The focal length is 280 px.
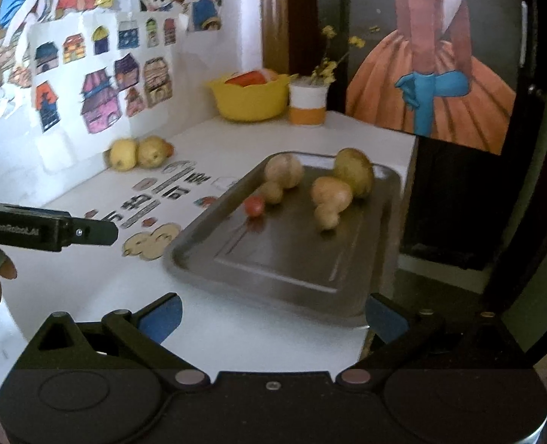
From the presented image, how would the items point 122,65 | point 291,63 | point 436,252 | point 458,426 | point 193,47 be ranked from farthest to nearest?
point 436,252
point 291,63
point 193,47
point 122,65
point 458,426

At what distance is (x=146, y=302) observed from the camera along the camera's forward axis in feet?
0.751

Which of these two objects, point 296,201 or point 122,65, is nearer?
point 296,201

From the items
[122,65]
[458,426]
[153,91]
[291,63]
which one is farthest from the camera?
[291,63]

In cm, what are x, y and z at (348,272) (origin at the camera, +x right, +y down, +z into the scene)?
(6.8, 4.6, 24.8)

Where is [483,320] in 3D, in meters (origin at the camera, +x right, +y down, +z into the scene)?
(0.070, 0.032, 0.071)

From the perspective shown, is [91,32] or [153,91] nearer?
[91,32]

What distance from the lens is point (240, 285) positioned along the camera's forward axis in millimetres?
244

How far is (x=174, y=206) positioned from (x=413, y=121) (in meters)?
0.829

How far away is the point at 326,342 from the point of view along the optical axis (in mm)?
197

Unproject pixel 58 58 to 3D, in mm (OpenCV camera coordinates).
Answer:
(-343, -264, 295)

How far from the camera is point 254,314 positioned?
8.70 inches

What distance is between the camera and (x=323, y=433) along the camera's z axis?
0.127ft

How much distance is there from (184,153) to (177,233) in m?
0.250

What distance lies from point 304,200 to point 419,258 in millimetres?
997

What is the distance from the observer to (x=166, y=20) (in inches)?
17.85

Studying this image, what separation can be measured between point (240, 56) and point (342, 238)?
2.193ft

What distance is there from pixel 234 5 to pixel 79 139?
55.1 centimetres

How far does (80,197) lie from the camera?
1.270ft

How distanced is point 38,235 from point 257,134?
491 millimetres

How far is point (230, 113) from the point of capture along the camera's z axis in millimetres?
609

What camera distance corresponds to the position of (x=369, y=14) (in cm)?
67.3

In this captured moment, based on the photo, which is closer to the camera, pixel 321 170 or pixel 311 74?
pixel 321 170
